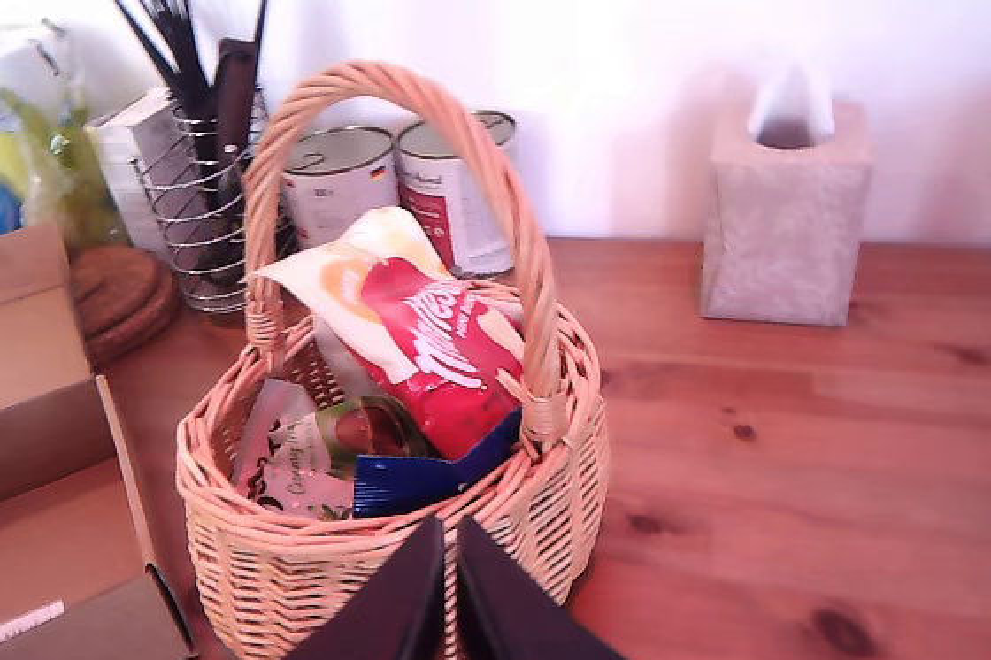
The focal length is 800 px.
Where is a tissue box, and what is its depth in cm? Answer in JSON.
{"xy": [788, 209], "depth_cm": 52.8}
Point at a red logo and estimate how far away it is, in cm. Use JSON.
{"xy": [425, 342], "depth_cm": 35.2}
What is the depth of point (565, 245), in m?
0.728
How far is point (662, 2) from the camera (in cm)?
59.9
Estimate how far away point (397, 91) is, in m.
0.324
